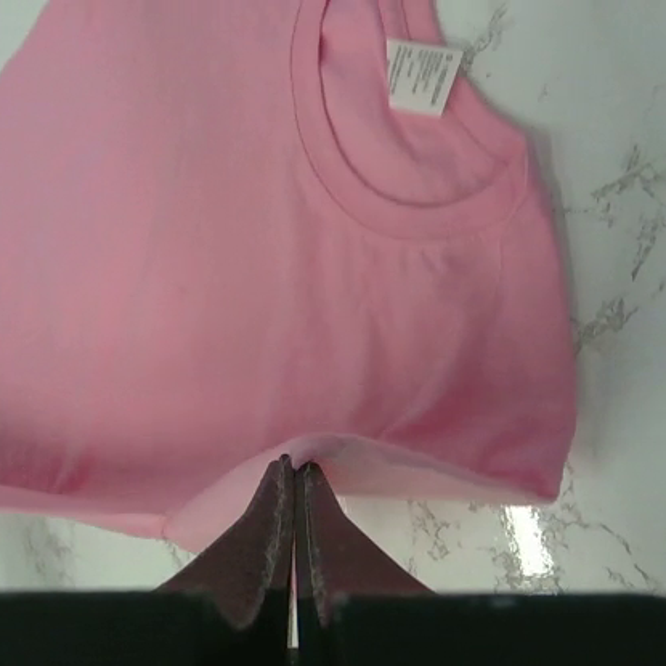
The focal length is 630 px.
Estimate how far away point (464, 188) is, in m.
0.292
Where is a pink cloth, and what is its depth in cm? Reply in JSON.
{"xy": [186, 263], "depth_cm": 40.4}
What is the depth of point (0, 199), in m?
0.537
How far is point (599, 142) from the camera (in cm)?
26.3
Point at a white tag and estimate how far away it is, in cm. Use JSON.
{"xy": [422, 71], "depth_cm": 29.8}
